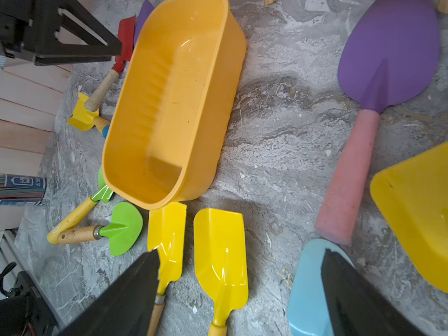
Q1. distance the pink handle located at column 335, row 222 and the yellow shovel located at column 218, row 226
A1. Around 4.9 inches.

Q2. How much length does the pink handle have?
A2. around 4.2 inches

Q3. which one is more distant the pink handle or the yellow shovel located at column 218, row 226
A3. The yellow shovel is more distant.

